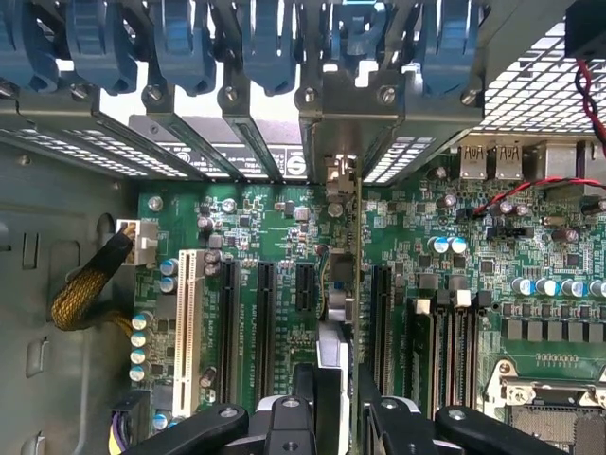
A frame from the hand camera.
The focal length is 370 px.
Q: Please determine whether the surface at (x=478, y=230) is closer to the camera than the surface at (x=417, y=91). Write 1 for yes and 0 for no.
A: 0
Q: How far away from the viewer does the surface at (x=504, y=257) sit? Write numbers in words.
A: Twenty centimetres
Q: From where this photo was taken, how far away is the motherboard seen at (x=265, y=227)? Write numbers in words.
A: Twenty-one centimetres
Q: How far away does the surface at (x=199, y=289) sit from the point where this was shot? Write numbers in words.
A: Twenty centimetres
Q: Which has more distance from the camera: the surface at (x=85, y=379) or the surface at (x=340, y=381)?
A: The surface at (x=85, y=379)
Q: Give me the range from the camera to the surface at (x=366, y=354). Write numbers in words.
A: Twenty centimetres
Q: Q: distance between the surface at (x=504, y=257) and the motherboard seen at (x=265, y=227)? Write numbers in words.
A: Thirteen centimetres
